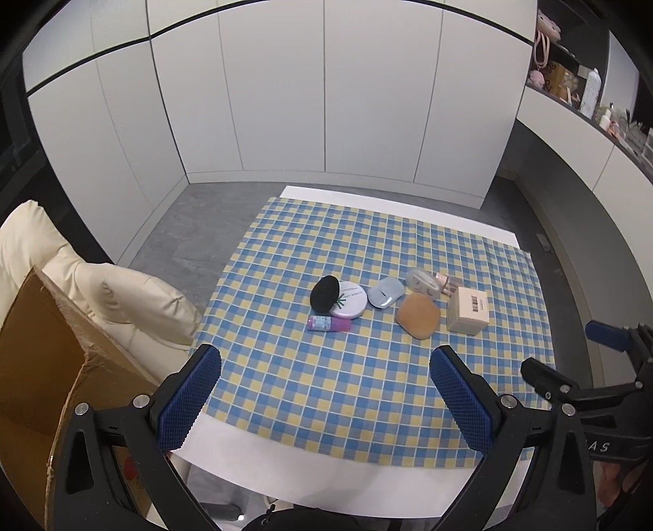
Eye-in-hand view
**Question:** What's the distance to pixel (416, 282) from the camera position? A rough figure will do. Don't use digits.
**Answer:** Thirty-six centimetres

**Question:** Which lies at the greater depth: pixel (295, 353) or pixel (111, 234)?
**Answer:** Pixel (111, 234)

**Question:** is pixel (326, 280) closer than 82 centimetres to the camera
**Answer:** Yes

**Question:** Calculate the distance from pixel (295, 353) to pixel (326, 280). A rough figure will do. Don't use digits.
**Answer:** Eleven centimetres

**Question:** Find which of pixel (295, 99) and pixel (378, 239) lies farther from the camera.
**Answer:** Pixel (295, 99)

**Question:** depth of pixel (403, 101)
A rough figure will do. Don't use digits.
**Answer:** Ninety-four centimetres

